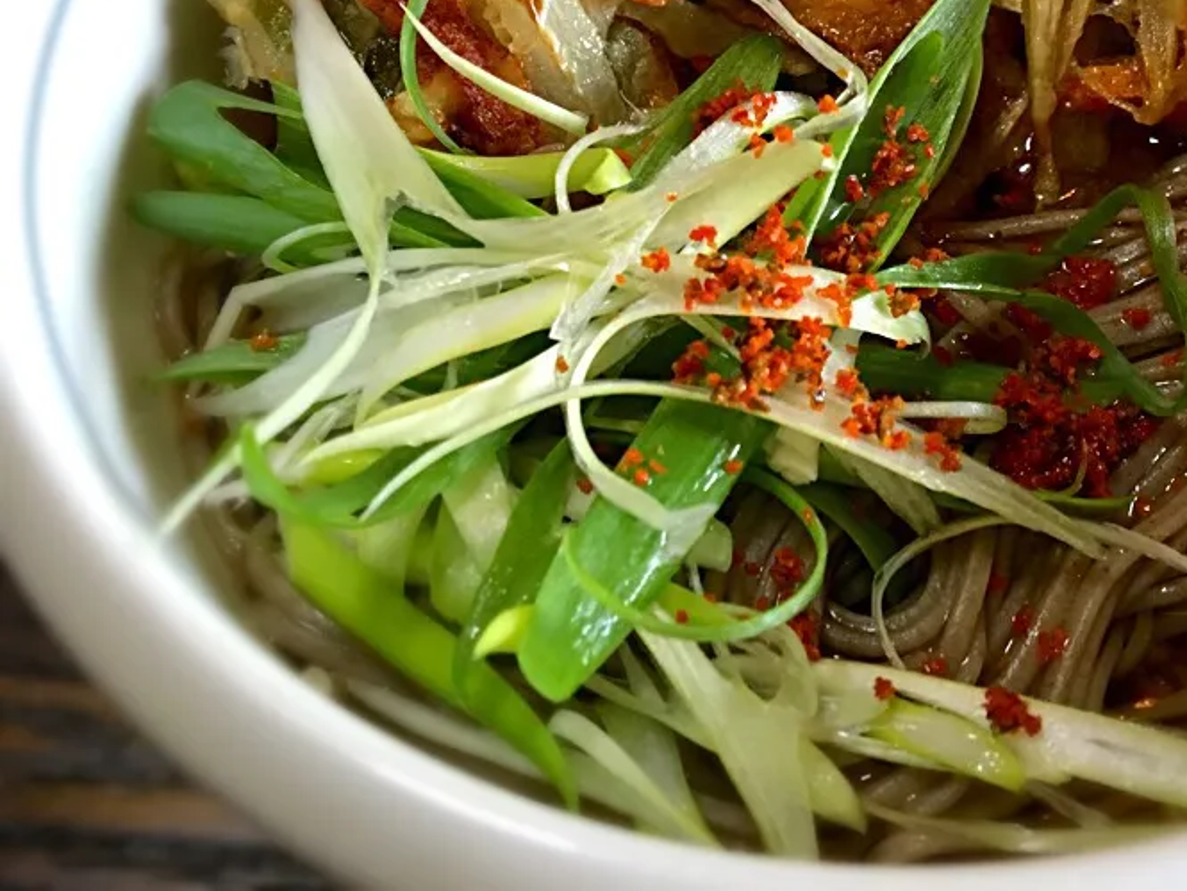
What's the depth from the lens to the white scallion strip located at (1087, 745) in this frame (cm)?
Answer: 20.9 cm
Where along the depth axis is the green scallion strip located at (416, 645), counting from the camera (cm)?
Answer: 21.0 cm
